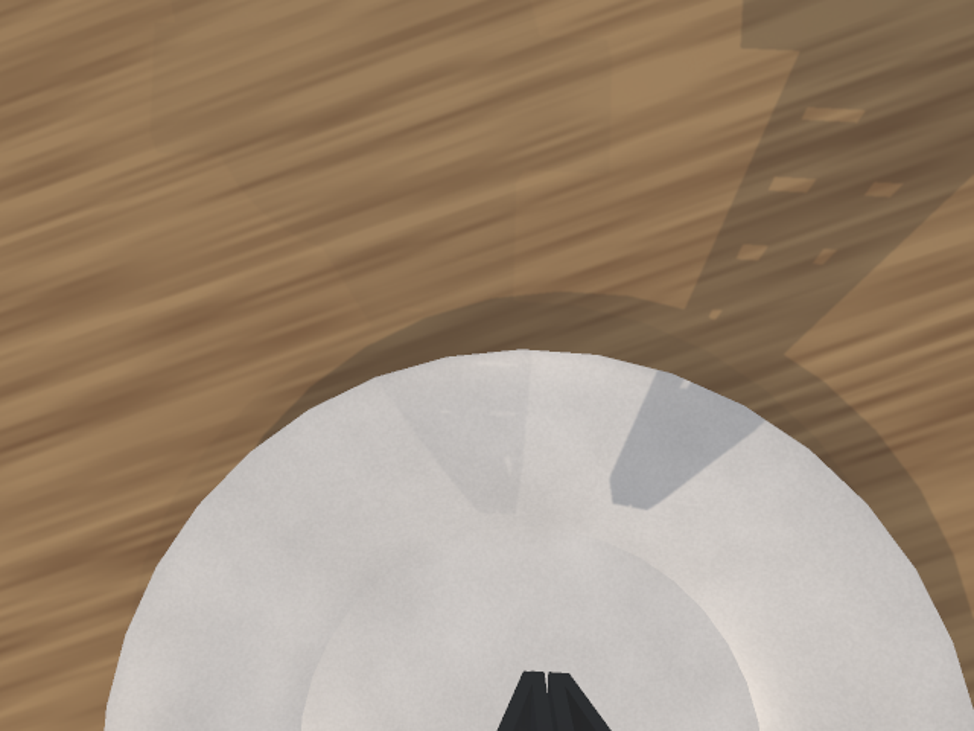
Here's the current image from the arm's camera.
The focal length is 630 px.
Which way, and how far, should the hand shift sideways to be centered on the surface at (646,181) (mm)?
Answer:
right by 27 millimeters
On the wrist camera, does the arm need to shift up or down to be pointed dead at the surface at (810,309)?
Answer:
up
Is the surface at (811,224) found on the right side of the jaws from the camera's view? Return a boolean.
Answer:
true
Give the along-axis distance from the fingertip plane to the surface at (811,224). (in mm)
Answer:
42 millimeters
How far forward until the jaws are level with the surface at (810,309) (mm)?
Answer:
41 millimeters
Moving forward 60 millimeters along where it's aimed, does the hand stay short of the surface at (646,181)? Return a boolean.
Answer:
false
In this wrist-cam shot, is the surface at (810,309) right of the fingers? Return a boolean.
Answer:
true
